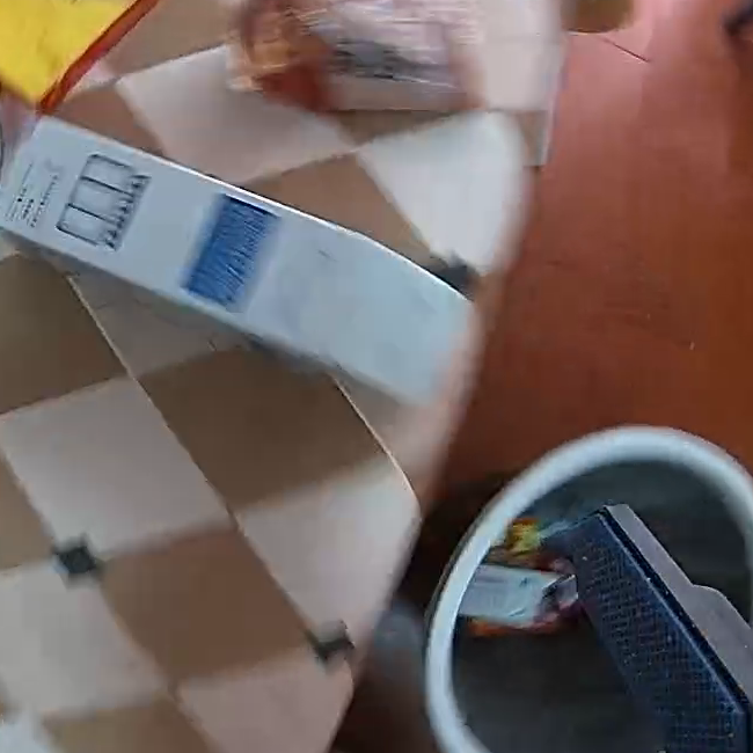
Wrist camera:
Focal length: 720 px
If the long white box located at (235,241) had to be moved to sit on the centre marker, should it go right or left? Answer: right
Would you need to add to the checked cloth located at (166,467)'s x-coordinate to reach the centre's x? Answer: yes
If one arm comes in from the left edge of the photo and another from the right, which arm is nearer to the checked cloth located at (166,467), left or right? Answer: left
